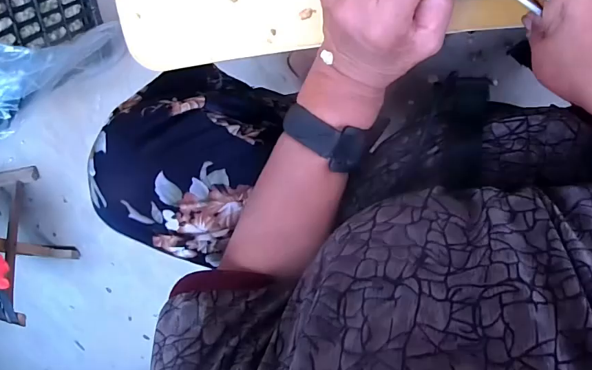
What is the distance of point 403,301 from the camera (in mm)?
209

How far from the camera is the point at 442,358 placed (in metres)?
0.185

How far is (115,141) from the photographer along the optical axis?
1.013 ft

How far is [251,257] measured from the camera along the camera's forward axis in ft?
1.003

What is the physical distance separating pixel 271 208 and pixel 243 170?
2.14 inches

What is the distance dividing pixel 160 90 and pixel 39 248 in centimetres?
93.3

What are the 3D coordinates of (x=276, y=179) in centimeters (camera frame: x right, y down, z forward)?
(-1.4, -0.4, 31.4)

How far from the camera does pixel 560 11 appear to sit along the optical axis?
0.184 metres

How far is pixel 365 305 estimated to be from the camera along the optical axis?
22.0cm

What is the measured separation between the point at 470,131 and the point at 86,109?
0.768 m

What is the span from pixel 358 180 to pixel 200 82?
207mm

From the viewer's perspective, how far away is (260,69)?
0.668m

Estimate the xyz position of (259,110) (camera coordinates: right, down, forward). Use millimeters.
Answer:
(-36, -71, 407)

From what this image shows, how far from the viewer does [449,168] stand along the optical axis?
31.1 centimetres

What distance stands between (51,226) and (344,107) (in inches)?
42.38

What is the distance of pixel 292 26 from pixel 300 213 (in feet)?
0.478

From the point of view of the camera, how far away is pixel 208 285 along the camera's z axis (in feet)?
0.934

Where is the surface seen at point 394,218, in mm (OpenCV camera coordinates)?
(60, 21, 256)
